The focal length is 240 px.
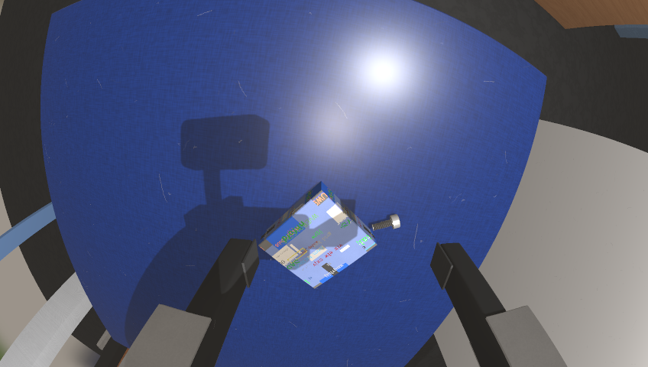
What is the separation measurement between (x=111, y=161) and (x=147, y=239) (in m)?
0.120

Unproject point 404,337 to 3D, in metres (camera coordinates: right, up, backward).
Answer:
(0.143, -0.273, -0.346)

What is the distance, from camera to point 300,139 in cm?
22.6

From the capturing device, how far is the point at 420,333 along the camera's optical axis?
13.59 inches

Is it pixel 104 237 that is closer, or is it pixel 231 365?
pixel 104 237

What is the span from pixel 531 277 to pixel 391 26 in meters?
0.655

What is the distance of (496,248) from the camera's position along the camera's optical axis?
22.91 inches

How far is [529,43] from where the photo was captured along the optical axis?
810 mm

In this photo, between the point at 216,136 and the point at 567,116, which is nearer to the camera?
the point at 216,136

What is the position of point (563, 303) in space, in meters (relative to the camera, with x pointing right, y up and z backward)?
(0.541, -0.272, -0.292)

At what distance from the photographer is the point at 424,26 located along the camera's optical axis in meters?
0.187

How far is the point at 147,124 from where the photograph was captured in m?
0.214

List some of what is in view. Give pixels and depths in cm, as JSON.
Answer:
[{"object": "box", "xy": [317, 237], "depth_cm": 23.4}, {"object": "bolt", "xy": [390, 222], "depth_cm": 24.9}]

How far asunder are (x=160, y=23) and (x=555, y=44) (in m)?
1.839

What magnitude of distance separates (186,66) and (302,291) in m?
0.303

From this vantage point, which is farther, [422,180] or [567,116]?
[567,116]

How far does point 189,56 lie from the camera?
19.2 centimetres

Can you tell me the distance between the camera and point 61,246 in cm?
125.6
